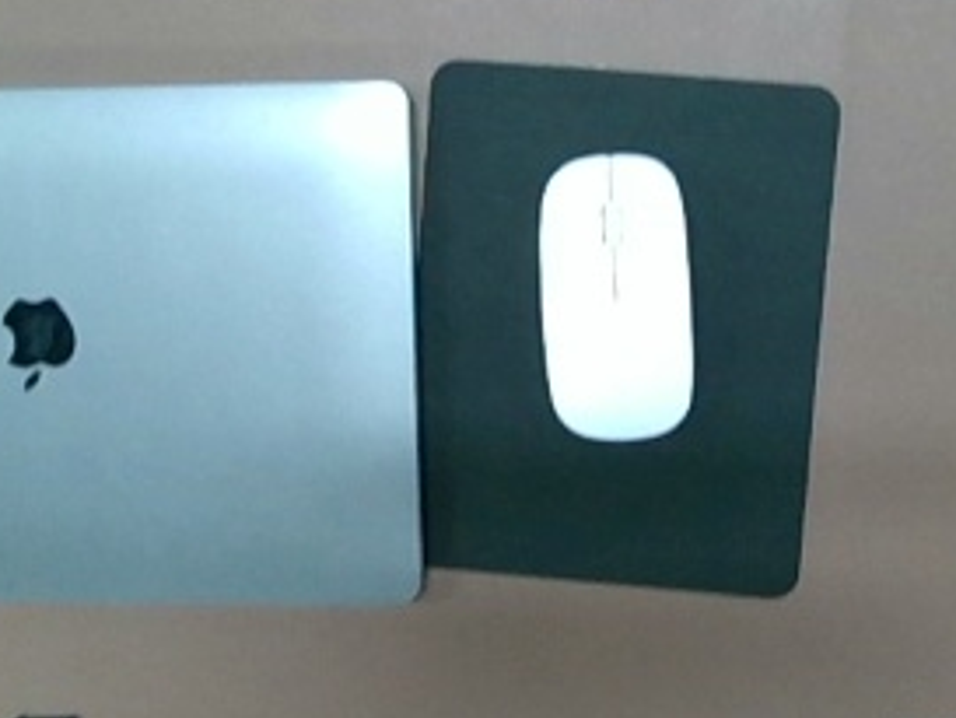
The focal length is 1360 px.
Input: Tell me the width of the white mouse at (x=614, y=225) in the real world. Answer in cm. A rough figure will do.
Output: roughly 6 centimeters
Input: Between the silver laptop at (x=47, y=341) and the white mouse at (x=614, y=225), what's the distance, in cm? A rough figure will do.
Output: roughly 23 centimeters
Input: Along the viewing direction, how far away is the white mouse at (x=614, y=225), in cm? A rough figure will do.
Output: roughly 54 centimeters
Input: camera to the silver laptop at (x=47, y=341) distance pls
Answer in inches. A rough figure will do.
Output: roughly 22 inches
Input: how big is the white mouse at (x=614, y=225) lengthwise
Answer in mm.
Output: roughly 113 millimeters
